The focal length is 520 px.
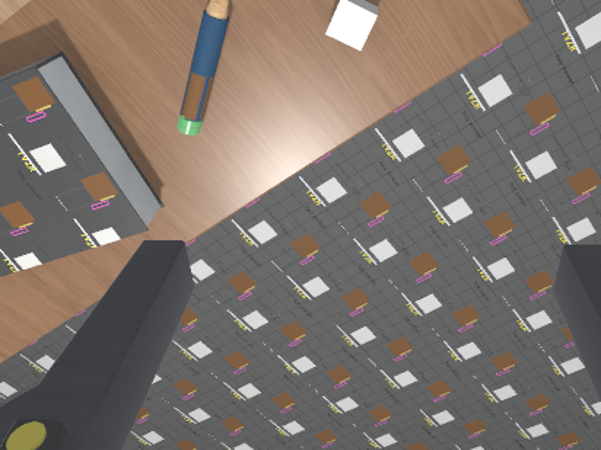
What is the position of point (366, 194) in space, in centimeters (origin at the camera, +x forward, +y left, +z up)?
(128.8, -16.9, 7.9)

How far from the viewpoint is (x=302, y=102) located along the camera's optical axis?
0.336 metres

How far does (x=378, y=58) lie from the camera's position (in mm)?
312

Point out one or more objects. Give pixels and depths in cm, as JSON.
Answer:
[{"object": "marker", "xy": [206, 56], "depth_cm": 31.1}, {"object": "cube", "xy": [352, 21], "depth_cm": 28.0}, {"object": "book", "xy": [24, 174], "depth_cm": 36.0}]

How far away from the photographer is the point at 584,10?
964 millimetres

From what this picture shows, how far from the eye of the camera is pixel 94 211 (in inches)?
14.60

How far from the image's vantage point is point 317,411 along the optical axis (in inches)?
70.96

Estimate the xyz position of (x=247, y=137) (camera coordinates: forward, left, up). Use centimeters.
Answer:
(35.7, 3.6, 6.1)

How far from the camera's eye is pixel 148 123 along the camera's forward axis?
361 mm

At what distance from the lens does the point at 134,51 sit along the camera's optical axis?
33.2 cm

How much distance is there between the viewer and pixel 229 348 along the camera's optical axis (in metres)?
1.675
